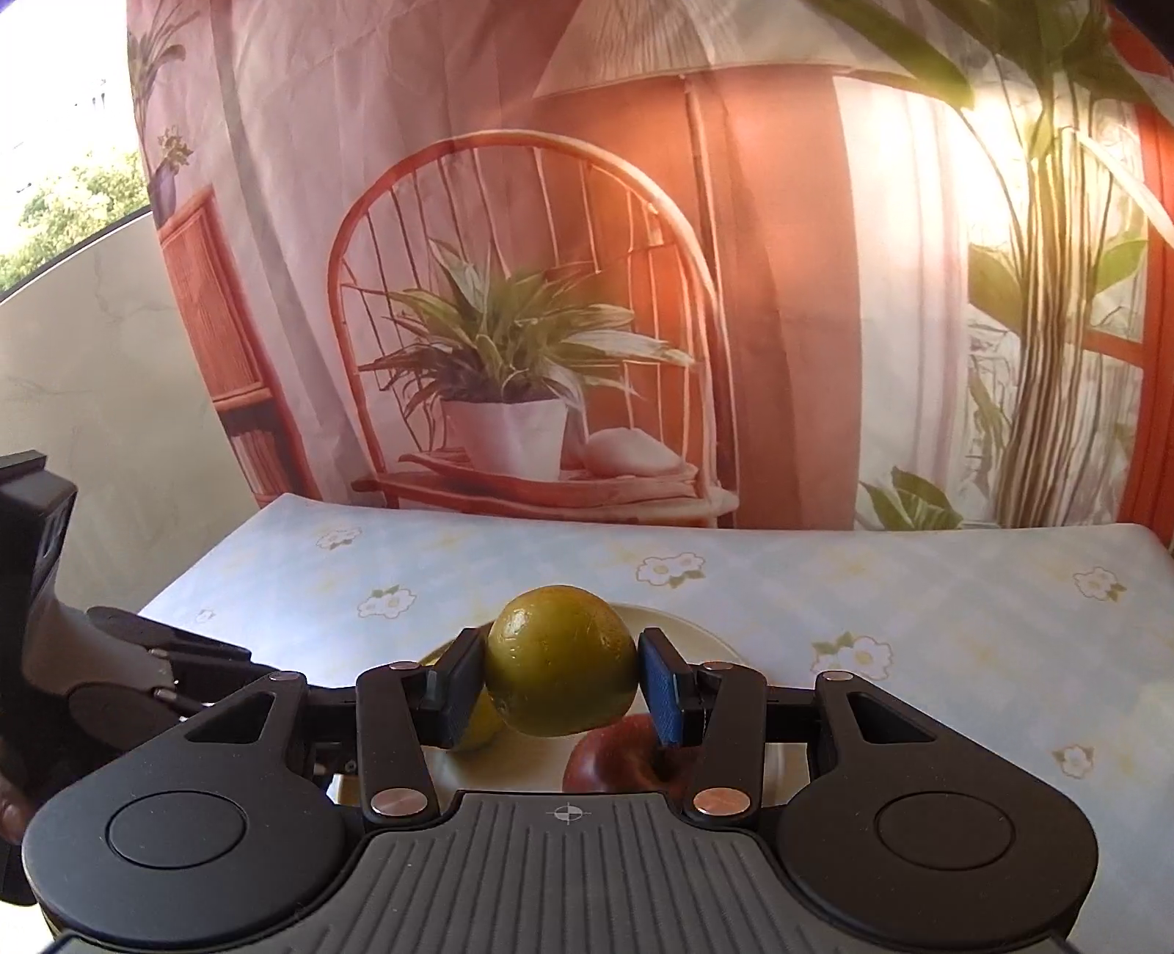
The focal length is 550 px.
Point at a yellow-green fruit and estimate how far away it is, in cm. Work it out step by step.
Pixel: (560, 654)
Endpoints: (485, 661), (637, 661)
Size in pixels = 637 - 485 = 152 px
Actual size ≈ 3.6 cm
Distance from the camera = focal length * actual size / size in pixels = 550 * 3.6 / 152 = 13.0 cm
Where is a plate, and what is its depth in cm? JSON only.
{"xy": [515, 763], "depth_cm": 23.9}
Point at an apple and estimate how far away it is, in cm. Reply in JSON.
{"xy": [621, 756], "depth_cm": 16.9}
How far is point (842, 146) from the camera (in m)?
0.284
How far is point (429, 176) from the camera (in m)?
0.404
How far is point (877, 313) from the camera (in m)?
0.347
